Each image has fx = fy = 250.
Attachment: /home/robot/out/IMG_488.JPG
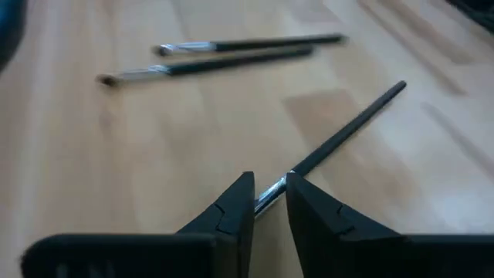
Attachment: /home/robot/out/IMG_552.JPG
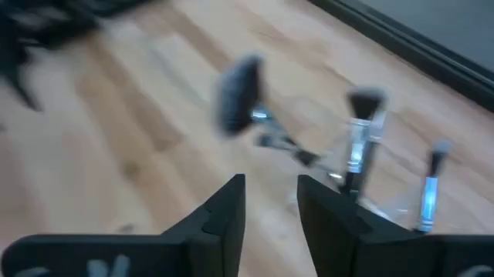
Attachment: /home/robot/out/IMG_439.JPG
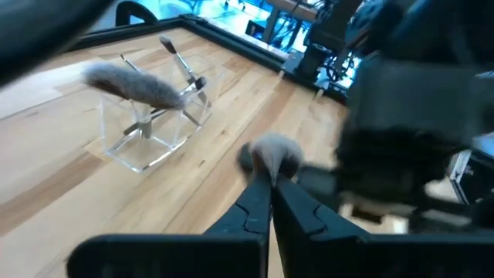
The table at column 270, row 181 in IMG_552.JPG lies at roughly 271 mm from the camera.
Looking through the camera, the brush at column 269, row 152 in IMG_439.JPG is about 114 mm away.
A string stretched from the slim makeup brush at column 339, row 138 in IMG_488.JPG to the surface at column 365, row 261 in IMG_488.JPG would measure 97 mm.
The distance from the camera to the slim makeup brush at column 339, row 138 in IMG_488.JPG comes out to 138 mm.
